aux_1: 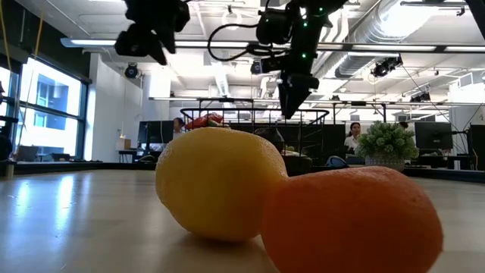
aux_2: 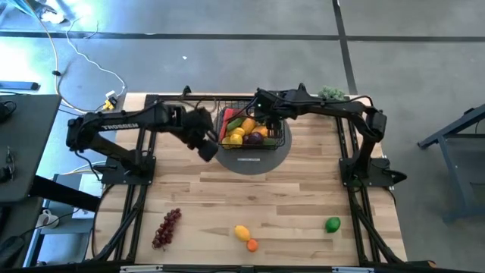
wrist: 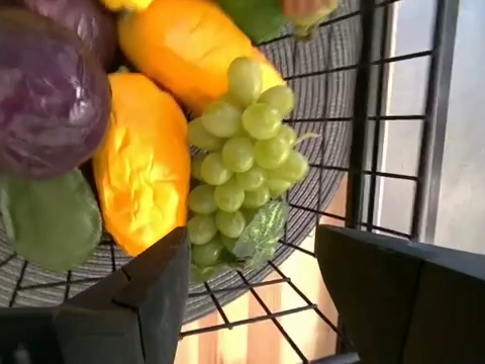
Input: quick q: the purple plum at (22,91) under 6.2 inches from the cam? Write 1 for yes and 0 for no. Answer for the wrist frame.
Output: 1
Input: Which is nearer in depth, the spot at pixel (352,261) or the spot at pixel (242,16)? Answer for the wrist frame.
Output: the spot at pixel (352,261)
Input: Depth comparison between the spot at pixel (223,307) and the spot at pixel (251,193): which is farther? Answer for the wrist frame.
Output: the spot at pixel (223,307)
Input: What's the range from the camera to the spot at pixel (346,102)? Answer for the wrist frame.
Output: 11.3 inches
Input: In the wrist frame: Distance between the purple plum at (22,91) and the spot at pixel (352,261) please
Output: 4.7 inches
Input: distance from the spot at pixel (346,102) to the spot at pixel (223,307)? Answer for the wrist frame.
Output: 8.0 inches
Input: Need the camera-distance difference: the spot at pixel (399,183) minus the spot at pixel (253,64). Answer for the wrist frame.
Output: 6.7 inches
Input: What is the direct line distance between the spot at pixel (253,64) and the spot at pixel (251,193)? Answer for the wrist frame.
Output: 2.7 inches
